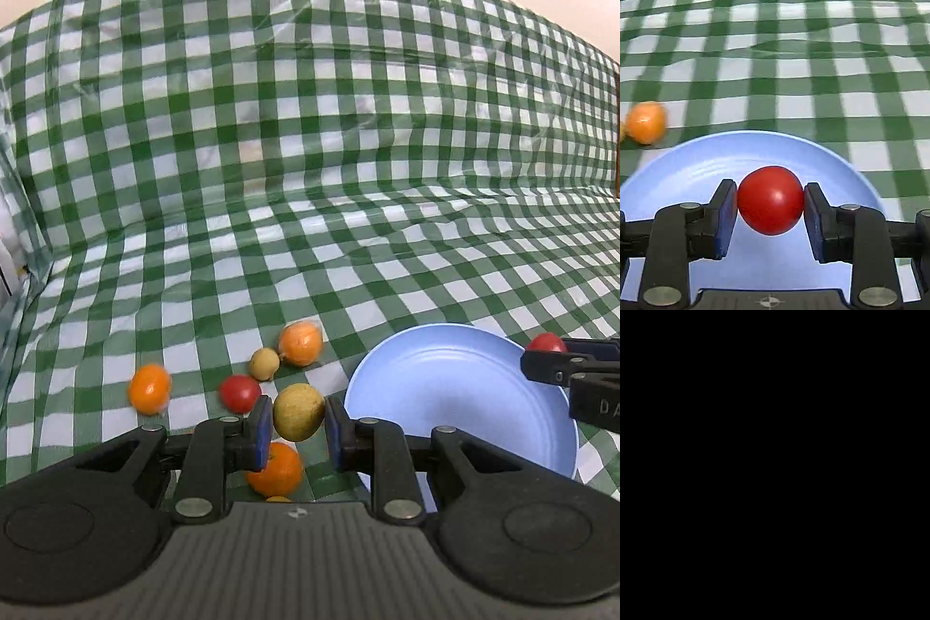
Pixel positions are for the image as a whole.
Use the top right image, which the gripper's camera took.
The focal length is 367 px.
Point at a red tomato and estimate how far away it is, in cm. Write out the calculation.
Location: (770, 200)
Edges: (770, 166), (770, 235)
Apparent span = 235 - 166 = 69 px
Actual span: about 2.6 cm
Depth = focal length * actual span / apparent span = 367 * 2.6 / 69 = 13.8 cm
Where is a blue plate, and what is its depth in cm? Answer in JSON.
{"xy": [696, 168], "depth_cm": 28.3}
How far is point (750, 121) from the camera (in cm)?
33.4
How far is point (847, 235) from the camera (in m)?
0.094
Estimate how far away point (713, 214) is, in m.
0.108
